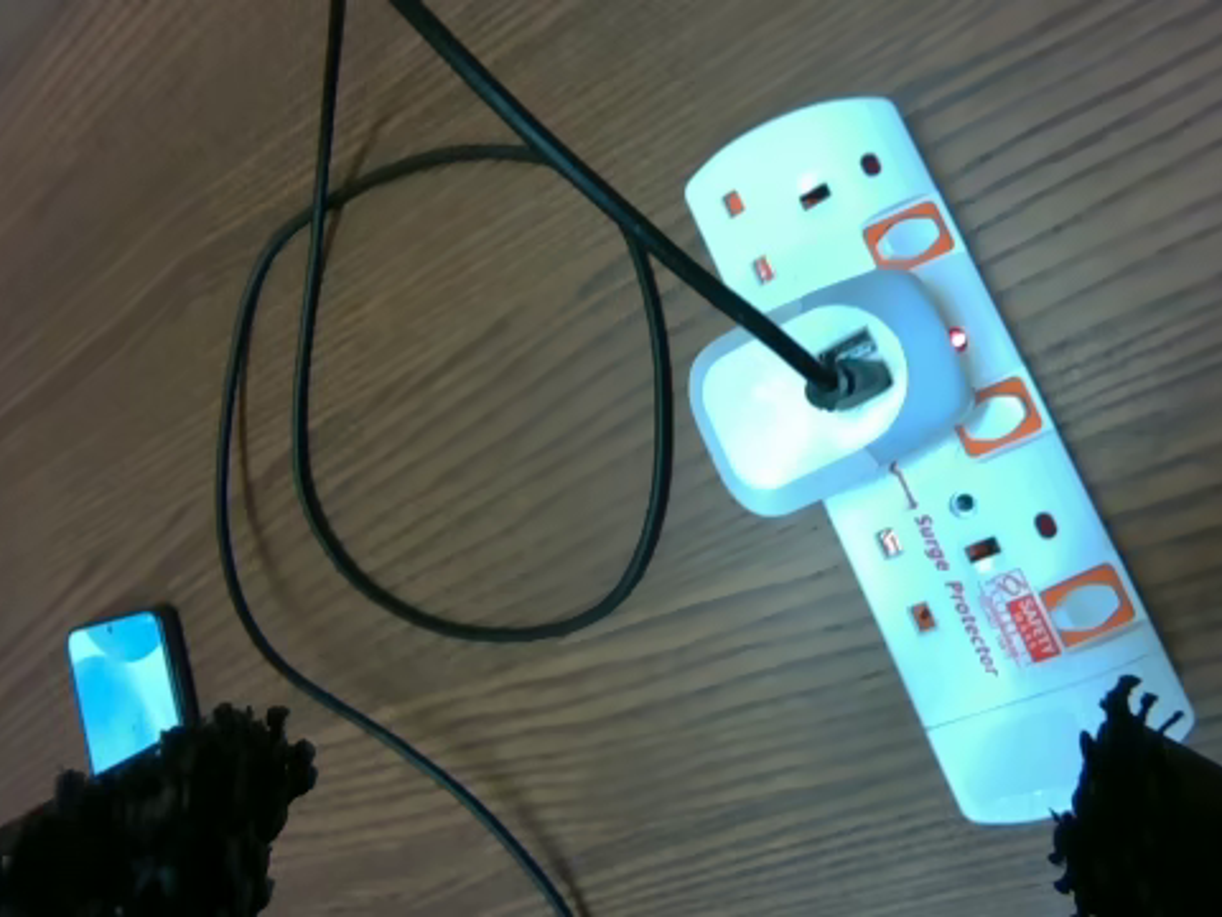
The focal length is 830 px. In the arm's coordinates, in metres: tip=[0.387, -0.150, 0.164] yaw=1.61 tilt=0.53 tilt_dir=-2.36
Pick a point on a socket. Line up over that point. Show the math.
Socket: pixel (999, 635)
Where the gripper would land: (883, 559)
Offset right in the image ~ 0.031 m
Offset up in the image ~ -0.018 m
Image right, in the arm's axes = (cos(yaw), sin(yaw)) = (cos(1.61), sin(1.61)) = (-0.039, 0.999)
Image up, in the arm's axes = (-sin(yaw), cos(yaw)) = (-0.999, -0.039)
Move = offset right * image right + offset up * image up = 0.031 * (-0.039, 0.999) + (-0.018) * (-0.999, -0.039) = (0.017, 0.032) m
Goal = tip + move = (0.387, -0.150) + (0.017, 0.032) = (0.404, -0.118) m
Length of the move = sqrt(0.017**2 + 0.032**2) = 0.036 m
Lined up before moving (within 0.02 m)? 0.036 >= 0.02, so no
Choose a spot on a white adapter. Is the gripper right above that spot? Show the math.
White adapter: pixel (770, 419)
Where the gripper would land: (883, 559)
Offset right in the image ~ -0.023 m
Offset up in the image ~ 0.039 m
Image right, in the arm's axes = (cos(yaw), sin(yaw)) = (cos(1.61), sin(1.61)) = (-0.039, 0.999)
Image up, in the arm's axes = (-sin(yaw), cos(yaw)) = (-0.999, -0.039)
Move = offset right * image right + offset up * image up = -0.023 * (-0.039, 0.999) + 0.039 * (-0.999, -0.039) = (-0.038, -0.024) m
Goal = tip + move = (0.387, -0.150) + (-0.038, -0.024) = (0.349, -0.174) m
Length of the move = sqrt((-0.038)**2 + (-0.024)**2) = 0.045 m
Lined up (within 0.02 m)? 0.045 >= 0.02, so no
